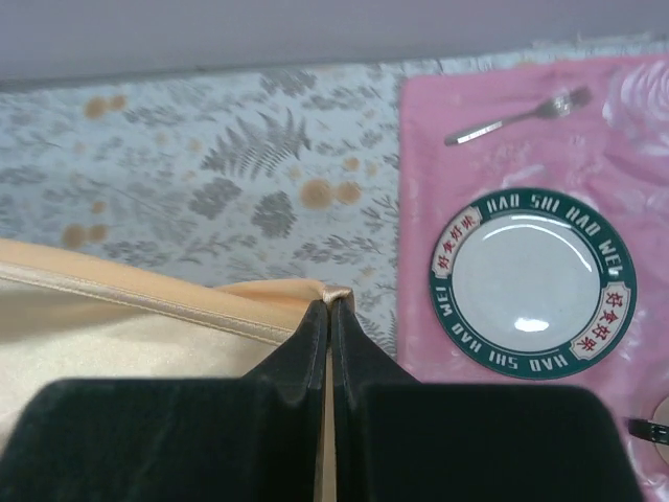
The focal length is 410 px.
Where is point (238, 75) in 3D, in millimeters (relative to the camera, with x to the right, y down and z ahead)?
(-136, -254, 578)

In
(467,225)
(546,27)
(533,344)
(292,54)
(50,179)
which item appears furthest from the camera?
(50,179)

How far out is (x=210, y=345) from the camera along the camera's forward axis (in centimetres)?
17.9

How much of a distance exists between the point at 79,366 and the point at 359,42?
0.492 metres

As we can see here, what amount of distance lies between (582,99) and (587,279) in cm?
20.7

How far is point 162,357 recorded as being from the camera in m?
0.188

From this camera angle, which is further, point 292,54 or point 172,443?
point 292,54

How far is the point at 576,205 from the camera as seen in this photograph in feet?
1.406

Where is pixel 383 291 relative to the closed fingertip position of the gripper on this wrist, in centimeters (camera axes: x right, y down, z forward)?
(5.7, 2.2, 32.5)

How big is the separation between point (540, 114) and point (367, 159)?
20.7 centimetres

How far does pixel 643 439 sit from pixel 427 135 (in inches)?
14.78

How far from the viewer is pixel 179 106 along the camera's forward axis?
588mm

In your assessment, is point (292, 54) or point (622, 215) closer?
point (622, 215)

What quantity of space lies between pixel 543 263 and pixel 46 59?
756 mm

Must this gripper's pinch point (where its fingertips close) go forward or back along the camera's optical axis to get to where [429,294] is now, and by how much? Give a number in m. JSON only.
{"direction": "forward", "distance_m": 0.300}

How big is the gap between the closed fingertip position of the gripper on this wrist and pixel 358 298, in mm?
331

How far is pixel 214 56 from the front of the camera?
58.3 centimetres

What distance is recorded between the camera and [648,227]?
1.371ft

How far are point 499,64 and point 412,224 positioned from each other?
0.757 ft

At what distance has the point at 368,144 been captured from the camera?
51.5 centimetres

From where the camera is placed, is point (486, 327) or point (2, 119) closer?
point (486, 327)

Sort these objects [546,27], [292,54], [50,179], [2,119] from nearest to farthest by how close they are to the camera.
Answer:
[546,27]
[292,54]
[50,179]
[2,119]

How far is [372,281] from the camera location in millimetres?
478

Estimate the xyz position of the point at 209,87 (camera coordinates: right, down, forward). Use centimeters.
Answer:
(-17.9, -24.1, 58.4)

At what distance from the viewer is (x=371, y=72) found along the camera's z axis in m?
0.535

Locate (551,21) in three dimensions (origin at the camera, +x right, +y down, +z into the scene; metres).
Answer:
(0.251, -0.272, 0.471)

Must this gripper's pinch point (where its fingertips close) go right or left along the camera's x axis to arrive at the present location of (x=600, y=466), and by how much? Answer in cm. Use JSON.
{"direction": "right", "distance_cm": 2.1}
